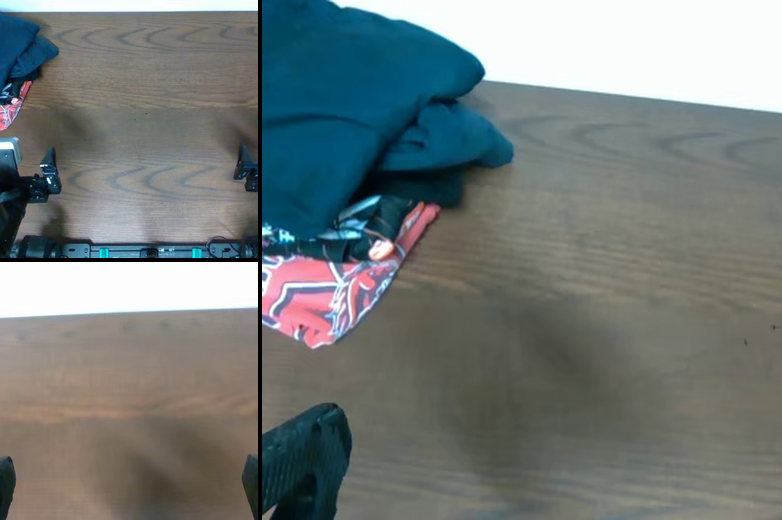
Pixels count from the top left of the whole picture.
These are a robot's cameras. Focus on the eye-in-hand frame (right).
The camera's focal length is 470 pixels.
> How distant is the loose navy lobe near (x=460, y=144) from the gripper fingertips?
359 millimetres, roughly.
